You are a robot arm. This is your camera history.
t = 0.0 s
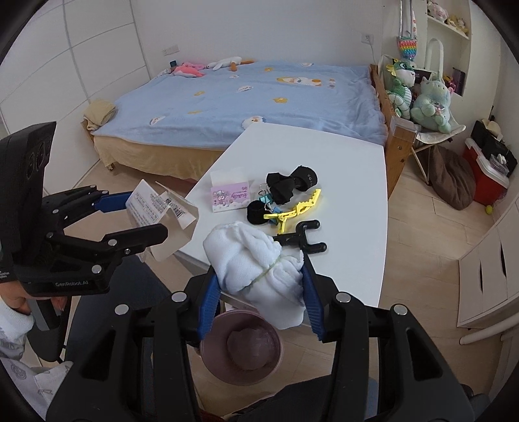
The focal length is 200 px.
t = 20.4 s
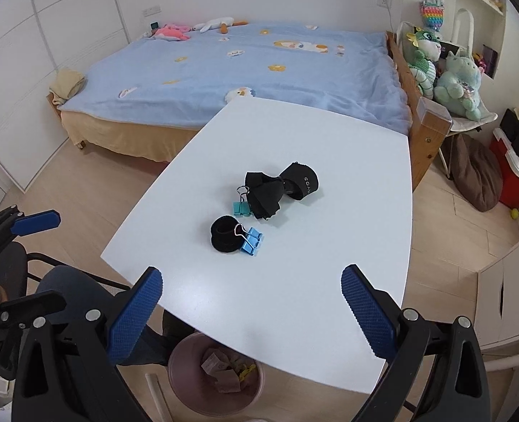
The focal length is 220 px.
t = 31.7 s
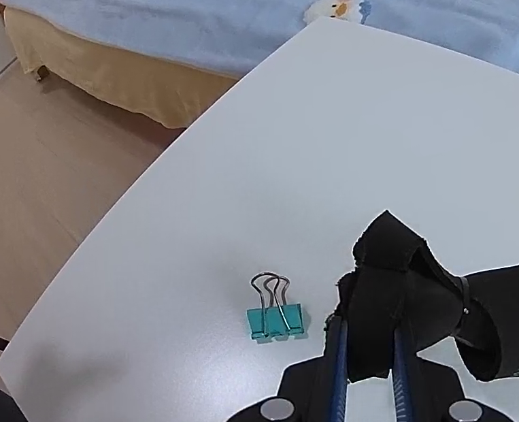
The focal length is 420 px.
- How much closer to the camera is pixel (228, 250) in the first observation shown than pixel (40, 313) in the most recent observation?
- 13.3 cm
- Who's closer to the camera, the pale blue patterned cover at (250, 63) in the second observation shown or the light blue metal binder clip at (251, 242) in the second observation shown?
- the light blue metal binder clip
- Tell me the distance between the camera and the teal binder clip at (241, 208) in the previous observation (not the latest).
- 24.6 cm
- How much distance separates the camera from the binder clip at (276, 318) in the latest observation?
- 19.4 cm
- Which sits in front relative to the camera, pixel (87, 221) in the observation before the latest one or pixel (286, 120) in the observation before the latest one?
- pixel (286, 120) in the observation before the latest one
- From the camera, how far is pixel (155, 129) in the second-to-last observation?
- 63.2 cm
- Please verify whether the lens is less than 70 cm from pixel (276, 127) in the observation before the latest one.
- yes
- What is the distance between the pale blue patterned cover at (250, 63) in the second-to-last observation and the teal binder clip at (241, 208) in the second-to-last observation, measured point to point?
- 72.4 cm
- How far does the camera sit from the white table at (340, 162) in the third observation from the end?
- 36.4 cm
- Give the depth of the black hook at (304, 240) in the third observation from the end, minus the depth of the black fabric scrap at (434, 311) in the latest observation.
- 13.9 cm
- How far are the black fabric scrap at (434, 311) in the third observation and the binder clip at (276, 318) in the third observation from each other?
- 9.2 cm
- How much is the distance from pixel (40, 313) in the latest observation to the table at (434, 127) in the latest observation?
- 28.2 cm
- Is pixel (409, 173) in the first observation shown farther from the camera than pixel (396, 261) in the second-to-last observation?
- yes
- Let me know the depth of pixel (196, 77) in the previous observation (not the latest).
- 64.8 cm
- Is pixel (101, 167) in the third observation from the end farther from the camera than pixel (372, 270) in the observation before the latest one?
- yes
